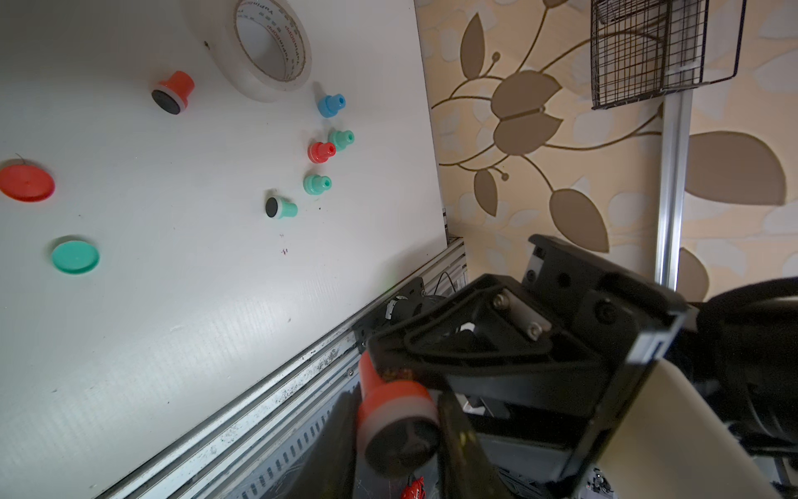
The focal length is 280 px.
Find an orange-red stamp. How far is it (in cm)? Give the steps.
Position in the image: (395, 414)
Endpoints: (358, 413), (437, 417)
Size in pixels = sqrt((437 - 358)^2 + (417 - 413)^2) = 79 px
Real size: about 2.3 cm
Distance from the camera = focal length * real size / size in pixels = 280 * 2.3 / 79 = 8.2 cm
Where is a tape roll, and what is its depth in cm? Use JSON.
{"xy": [269, 43], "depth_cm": 34.6}
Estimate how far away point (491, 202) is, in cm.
68.5
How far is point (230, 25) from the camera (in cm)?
27.5
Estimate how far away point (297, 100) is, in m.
0.378
